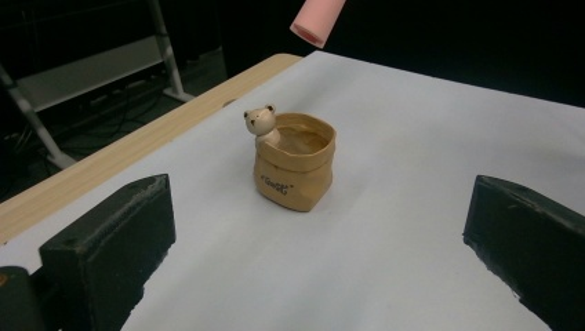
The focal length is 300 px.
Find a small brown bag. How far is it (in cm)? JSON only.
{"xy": [293, 174], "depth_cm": 28.0}
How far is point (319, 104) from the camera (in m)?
0.495
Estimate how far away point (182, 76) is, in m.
2.202
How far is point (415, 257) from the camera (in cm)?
27.6
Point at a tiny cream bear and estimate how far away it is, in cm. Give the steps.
Location: (261, 117)
Edges: (259, 109), (264, 140)
Span in the image = √((264 - 259)² + (140 - 109)²) = 31 px
Physical span ≈ 2.9 cm
Distance = focal length × physical span / span in the image = 300 × 2.9 / 31 = 28.1 cm
